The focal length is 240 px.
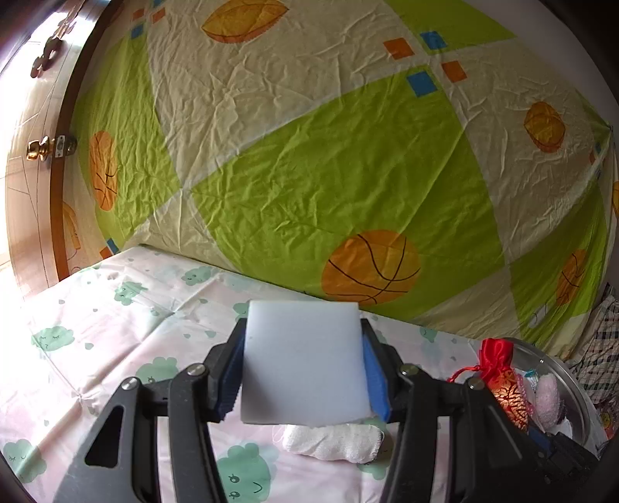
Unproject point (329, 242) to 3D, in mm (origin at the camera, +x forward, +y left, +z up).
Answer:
(335, -39, 31)

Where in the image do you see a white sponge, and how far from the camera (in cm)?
(304,360), 9.2 cm

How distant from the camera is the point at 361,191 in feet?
0.982

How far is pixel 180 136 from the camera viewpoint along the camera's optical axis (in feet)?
0.972

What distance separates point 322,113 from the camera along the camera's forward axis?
0.875ft

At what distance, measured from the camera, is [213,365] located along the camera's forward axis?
80 mm

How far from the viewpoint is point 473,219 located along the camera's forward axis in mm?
286

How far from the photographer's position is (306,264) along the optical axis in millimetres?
356

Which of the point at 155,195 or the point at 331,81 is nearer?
the point at 331,81

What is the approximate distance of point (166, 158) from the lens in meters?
0.313

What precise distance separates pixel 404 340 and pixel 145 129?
1.863 feet

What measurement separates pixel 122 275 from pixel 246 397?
350mm

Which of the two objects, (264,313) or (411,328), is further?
(411,328)

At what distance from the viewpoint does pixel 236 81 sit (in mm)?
259

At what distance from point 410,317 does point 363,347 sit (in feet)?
1.141

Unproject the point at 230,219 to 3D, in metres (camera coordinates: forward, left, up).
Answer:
(0.342, 0.108, 0.067)

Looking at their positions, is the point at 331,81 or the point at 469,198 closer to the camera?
the point at 331,81

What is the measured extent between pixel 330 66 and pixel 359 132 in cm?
10.8
